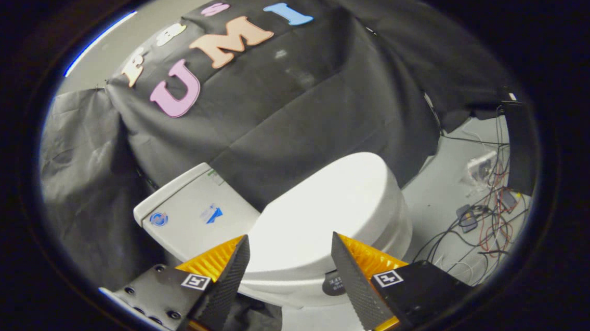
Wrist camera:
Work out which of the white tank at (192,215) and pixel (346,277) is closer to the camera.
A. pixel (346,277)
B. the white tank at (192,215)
A. pixel (346,277)
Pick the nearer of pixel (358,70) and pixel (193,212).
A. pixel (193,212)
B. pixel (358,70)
A. pixel (193,212)
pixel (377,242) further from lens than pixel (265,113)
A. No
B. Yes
A. No
